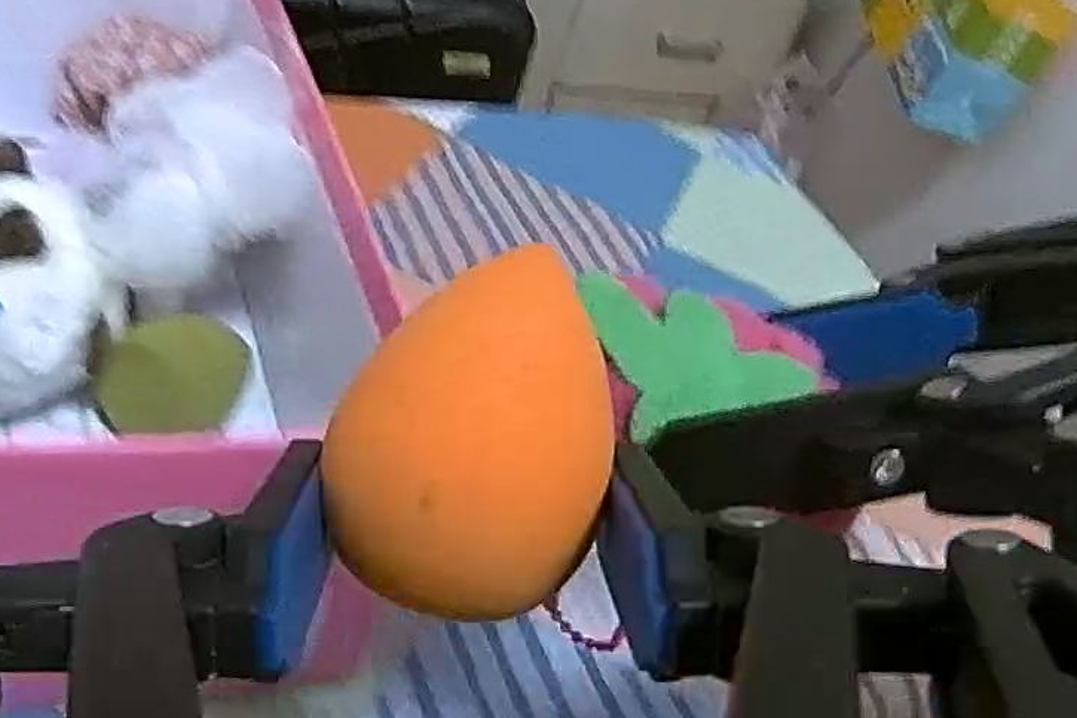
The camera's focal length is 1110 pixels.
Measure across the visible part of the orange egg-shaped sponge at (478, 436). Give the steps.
Actual size ≈ 3.5 cm
Edge pixels: (322, 458), (612, 418)
Size in pixels = √((612 - 322)² + (458 - 418)²) = 293 px
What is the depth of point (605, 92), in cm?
147.5
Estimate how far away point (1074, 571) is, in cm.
8.3
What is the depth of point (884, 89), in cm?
132.3
